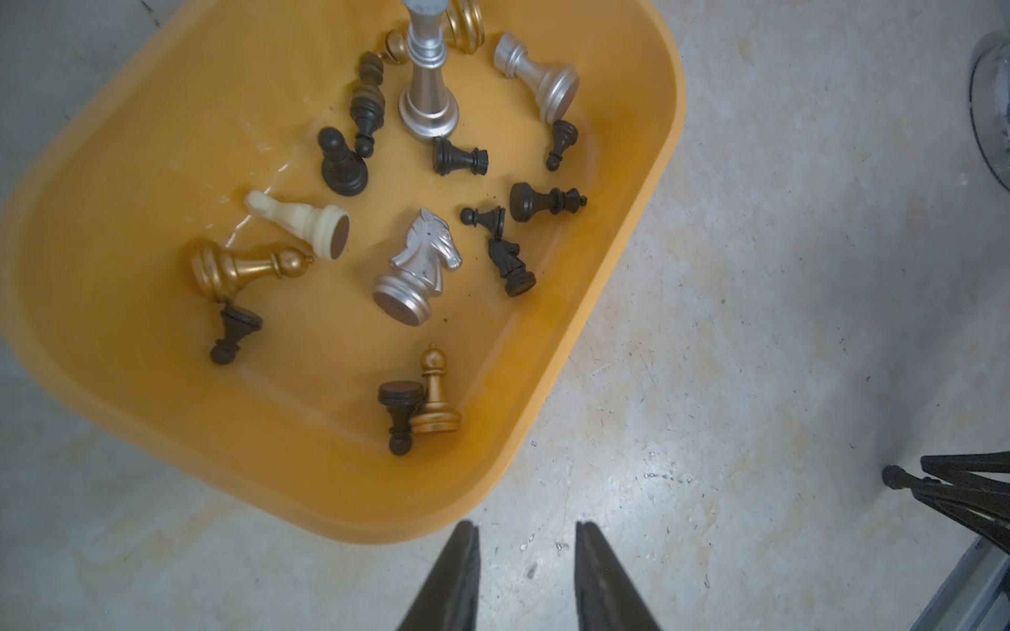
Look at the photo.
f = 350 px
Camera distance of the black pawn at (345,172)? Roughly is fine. Close to 17 centimeters.
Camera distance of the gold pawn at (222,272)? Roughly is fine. Close to 15 centimeters.
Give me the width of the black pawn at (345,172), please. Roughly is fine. roughly 2 centimeters
